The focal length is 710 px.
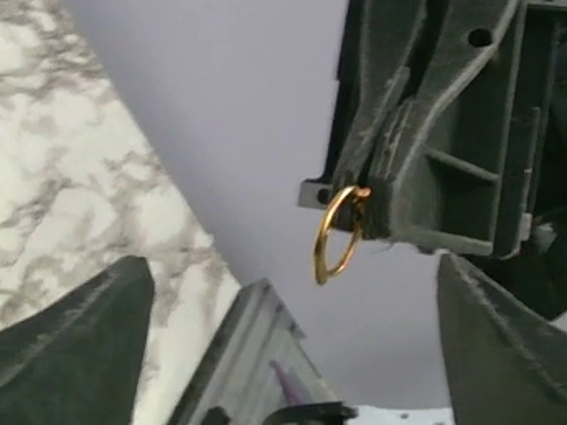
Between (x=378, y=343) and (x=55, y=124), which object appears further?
(x=378, y=343)

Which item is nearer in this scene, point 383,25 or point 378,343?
point 383,25

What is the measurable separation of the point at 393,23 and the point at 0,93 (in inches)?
17.83

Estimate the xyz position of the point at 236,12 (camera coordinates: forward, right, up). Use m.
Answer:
(0.724, -0.047, 0.205)

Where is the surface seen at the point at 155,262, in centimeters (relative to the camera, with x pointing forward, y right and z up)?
(68.2, -11.9, -4.6)

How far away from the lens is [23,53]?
63.3cm

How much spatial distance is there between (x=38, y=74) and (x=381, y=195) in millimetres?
546

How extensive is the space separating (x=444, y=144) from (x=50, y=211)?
0.433 m

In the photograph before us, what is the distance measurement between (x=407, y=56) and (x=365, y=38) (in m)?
0.017

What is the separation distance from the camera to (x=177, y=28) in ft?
2.440

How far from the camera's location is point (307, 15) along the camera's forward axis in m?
0.712

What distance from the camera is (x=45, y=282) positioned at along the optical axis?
546 millimetres

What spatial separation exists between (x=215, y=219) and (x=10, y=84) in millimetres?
282

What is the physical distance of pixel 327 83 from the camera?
0.737 m

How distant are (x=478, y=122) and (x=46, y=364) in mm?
168

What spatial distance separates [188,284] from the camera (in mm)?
716

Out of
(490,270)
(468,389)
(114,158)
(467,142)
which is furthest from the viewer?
(114,158)

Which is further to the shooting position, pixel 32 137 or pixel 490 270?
pixel 32 137

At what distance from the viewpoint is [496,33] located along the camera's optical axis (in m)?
0.208

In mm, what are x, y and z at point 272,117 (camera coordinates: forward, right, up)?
(764, -10, 102)

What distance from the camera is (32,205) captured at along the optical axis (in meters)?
0.567

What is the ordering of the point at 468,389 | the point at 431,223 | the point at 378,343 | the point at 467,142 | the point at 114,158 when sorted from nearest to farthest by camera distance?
the point at 468,389 → the point at 431,223 → the point at 467,142 → the point at 114,158 → the point at 378,343

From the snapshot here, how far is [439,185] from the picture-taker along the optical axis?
0.699ft
